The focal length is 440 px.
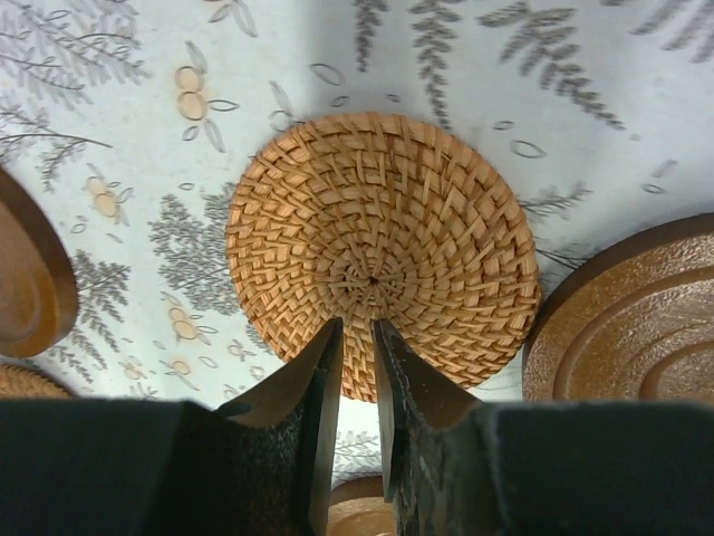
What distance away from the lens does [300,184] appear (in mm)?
138

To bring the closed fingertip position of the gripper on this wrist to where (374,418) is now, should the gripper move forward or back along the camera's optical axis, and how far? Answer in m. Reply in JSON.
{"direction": "forward", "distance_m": 0.031}

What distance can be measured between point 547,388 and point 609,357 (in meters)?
0.02

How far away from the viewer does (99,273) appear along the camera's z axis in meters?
0.19

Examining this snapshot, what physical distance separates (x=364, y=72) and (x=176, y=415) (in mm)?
111

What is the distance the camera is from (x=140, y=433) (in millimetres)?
32

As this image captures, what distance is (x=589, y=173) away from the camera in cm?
11.6

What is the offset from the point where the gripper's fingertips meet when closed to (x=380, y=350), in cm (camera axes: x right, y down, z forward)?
(0.6, 0.1, -3.7)

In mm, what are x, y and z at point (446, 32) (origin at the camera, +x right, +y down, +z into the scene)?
(22, -61, 110)

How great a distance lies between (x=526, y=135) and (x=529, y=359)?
0.07 m

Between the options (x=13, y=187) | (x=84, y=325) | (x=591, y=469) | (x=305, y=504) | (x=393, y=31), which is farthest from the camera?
(x=84, y=325)

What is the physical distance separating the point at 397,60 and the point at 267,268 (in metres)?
0.08

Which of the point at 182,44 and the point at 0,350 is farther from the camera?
the point at 0,350

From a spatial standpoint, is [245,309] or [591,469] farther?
[245,309]

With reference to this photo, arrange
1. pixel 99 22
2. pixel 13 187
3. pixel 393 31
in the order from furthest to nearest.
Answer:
1. pixel 13 187
2. pixel 99 22
3. pixel 393 31

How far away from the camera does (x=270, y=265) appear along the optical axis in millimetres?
154

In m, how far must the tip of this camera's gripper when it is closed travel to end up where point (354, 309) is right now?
0.007

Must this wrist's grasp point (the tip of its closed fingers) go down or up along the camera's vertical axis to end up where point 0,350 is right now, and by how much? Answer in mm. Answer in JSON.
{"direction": "down", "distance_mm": 20}

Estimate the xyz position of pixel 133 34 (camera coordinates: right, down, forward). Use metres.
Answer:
(-0.071, -0.074, 0.134)

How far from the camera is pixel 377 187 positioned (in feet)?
0.43

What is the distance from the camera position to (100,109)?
0.15 meters

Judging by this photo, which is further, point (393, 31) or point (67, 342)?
point (67, 342)

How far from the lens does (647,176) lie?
112mm

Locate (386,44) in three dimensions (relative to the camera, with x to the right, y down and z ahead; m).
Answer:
(0.007, -0.061, 0.115)

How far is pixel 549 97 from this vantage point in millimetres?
110

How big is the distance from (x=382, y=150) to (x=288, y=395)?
7.6cm

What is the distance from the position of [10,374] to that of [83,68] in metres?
0.19
